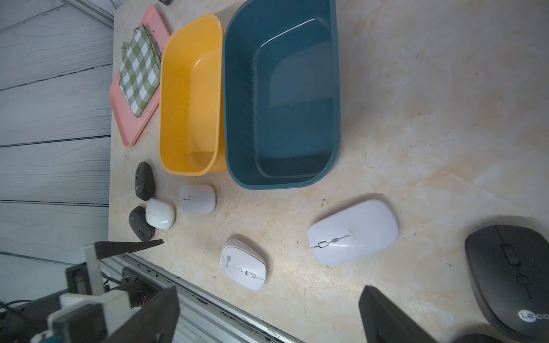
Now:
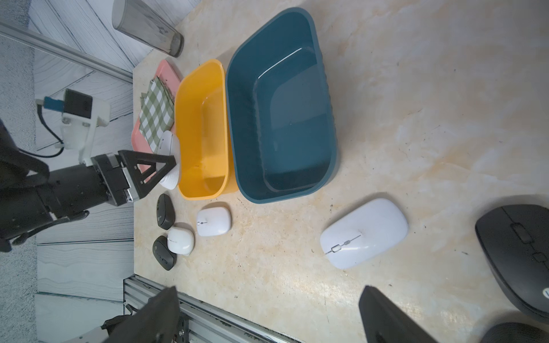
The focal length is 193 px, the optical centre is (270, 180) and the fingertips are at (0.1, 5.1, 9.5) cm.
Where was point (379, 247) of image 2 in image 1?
[366, 248]
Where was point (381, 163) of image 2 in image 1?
[381, 163]
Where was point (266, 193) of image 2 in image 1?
[257, 178]
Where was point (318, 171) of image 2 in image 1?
[316, 163]
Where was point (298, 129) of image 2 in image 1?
[299, 113]
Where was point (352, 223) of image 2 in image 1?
[343, 221]
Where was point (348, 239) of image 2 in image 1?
[337, 236]
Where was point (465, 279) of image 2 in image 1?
[445, 289]
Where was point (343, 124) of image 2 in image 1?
[348, 115]
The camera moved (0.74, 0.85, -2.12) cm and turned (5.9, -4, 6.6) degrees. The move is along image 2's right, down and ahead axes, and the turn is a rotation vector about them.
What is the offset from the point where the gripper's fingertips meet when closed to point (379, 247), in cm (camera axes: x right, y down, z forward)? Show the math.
Match in image 1: (366, 248)
Lens distortion: small
With the camera's turn undone = (366, 248) rotated by (-5.9, 4, -6.6) degrees = (397, 261)
Disparity in x = 397 - 379 = 18 px
Pixels from centre = 397 - 270 = 127 px
Depth = (focal length * move right - pixels from centre * move ahead) / disparity = (193 * 0.74 - 127 * (-2.12)) / 18 = (142.82 - (-269.24)) / 18 = 412.06 / 18 = 22.9 cm
Right of the camera ≈ 12.9 cm
Down from the camera ≈ 7.5 cm
Offset = (right, down, depth) - fingertips = (12.9, 7.5, 22.9) - (0.1, 5.1, 9.5) = (12.8, 2.4, 13.4) cm
Would closing now pinch that exact spot? no
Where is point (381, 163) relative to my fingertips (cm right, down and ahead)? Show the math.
Match in image 1: (381, 163)
Lens distortion: small
With the camera's turn undone = (381, 163) rotated by (-5.9, 4, -6.6) degrees = (397, 169)
Disparity in x = 397 - 381 = 16 px
Pixels from centre = 397 - 270 = 127 px
Depth = (focal length * move right - pixels from centre * move ahead) / disparity = (193 * 0.74 - 127 * (-2.12)) / 16 = (142.82 - (-269.24)) / 16 = 412.06 / 16 = 25.8 cm
Right of the camera ≈ 14.9 cm
Down from the camera ≈ -2.1 cm
Offset = (right, down, depth) - fingertips = (14.9, -2.1, 25.8) - (0.1, 5.1, 9.5) = (14.8, -7.2, 16.3) cm
Would closing now pinch that exact spot? no
